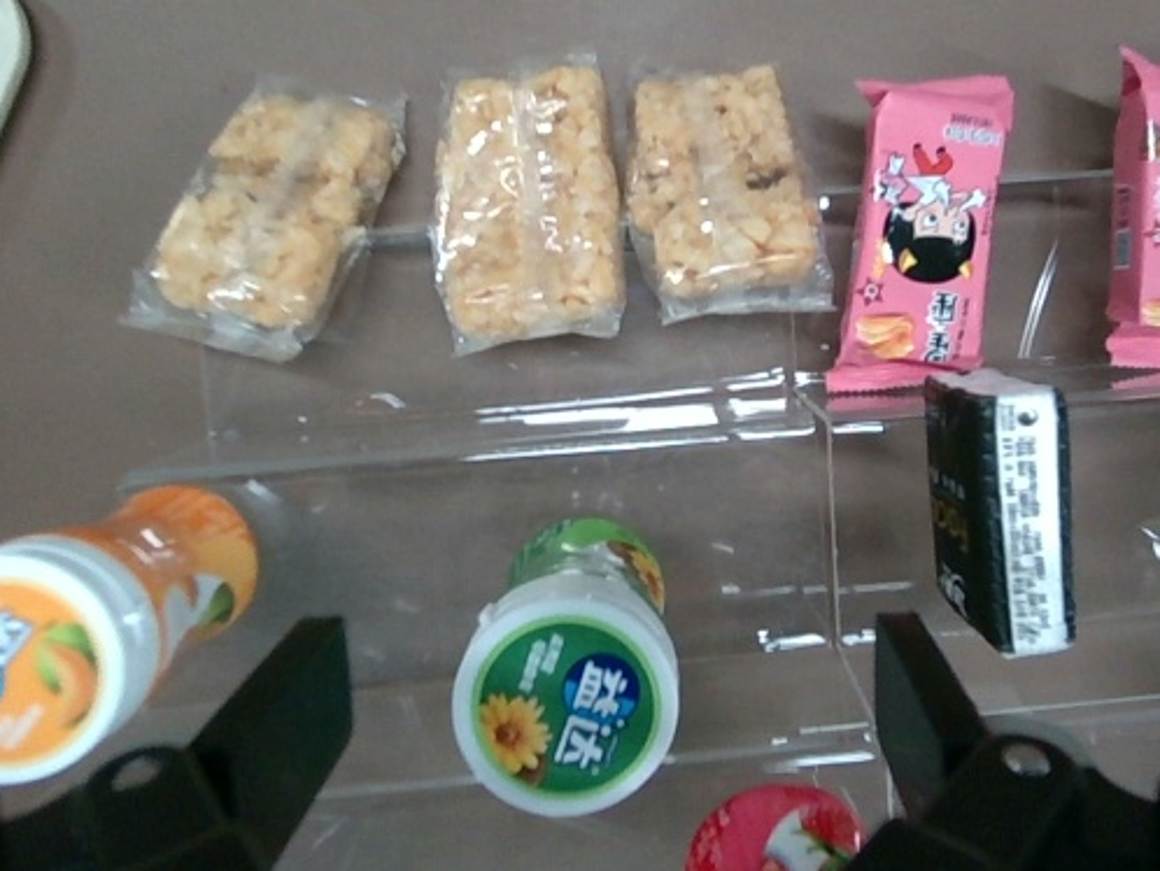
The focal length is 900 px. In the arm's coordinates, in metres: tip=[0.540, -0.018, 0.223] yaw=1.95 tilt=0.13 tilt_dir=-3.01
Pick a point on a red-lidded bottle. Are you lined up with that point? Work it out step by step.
Red-lidded bottle: pixel (772, 830)
Spot straight below the gripper: (640, 441)
Error right in the picture ≈ 0.033 m
Error up in the picture ≈ -0.074 m
Picture right, in the arm's axes = (cos(yaw), sin(yaw)) = (cos(1.95), sin(1.95)) = (-0.370, 0.929)
Picture up, in the arm's axes = (-sin(yaw), cos(yaw)) = (-0.929, -0.370)
Move = error right · picture right + error up · picture up = 0.033 · (-0.370, 0.929) + (-0.074) · (-0.929, -0.370) = (0.057, 0.058) m
Goal = tip + move = (0.540, -0.018) + (0.057, 0.058) = (0.597, 0.040) m
Distance to move = √(0.057² + 0.058²) = 0.081 m
Lined up (within 0.02 m)? 0.081 ≥ 0.02, so no
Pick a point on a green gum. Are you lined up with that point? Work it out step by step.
Green gum: pixel (569, 690)
Spot straight below the gripper: (640, 441)
Error right in the picture ≈ -0.015 m
Error up in the picture ≈ -0.036 m
Picture right, in the arm's axes = (cos(yaw), sin(yaw)) = (cos(1.95), sin(1.95)) = (-0.370, 0.929)
Picture up, in the arm's axes = (-sin(yaw), cos(yaw)) = (-0.929, -0.370)
Move = error right · picture right + error up · picture up = -0.015 · (-0.370, 0.929) + (-0.036) · (-0.929, -0.370) = (0.039, -0.001) m
Goal = tip + move = (0.540, -0.018) + (0.039, -0.001) = (0.579, -0.019) m
Distance to move = √(0.039² + (-0.001)²) = 0.039 m
Lined up (within 0.02 m)? 0.039 ≥ 0.02, so no
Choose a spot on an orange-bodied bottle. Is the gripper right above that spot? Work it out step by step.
Orange-bodied bottle: pixel (66, 639)
Spot straight below the gripper: (640, 441)
Error right in the picture ≈ -0.131 m
Error up in the picture ≈ -0.019 m
Picture right, in the arm's axes = (cos(yaw), sin(yaw)) = (cos(1.95), sin(1.95)) = (-0.370, 0.929)
Picture up, in the arm's axes = (-sin(yaw), cos(yaw)) = (-0.929, -0.370)
Move = error right · picture right + error up · picture up = -0.131 · (-0.370, 0.929) + (-0.019) · (-0.929, -0.370) = (0.066, -0.115) m
Goal = tip + move = (0.540, -0.018) + (0.066, -0.115) = (0.606, -0.133) m
Distance to move = √(0.066² + (-0.115)²) = 0.133 m
Lined up (within 0.02 m)? 0.133 ≥ 0.02, so no
